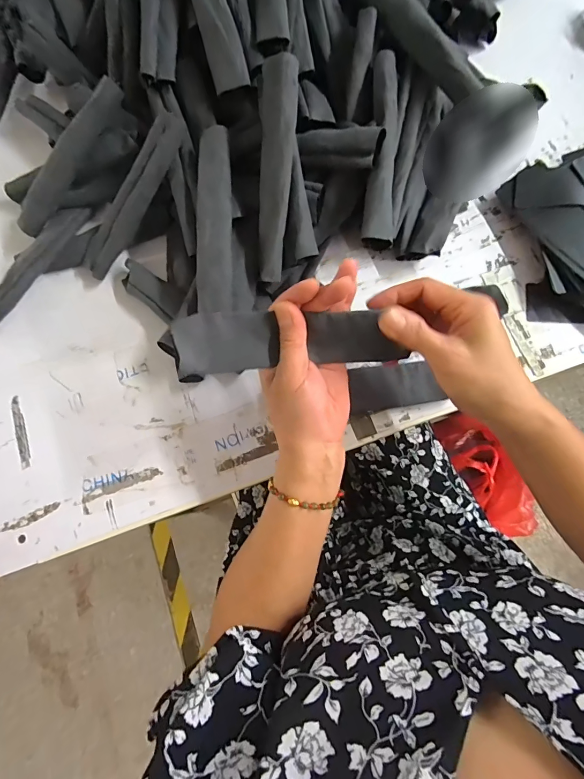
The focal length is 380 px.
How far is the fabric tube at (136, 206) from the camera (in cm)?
41.1
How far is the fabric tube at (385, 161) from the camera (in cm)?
35.8
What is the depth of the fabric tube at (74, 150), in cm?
41.4
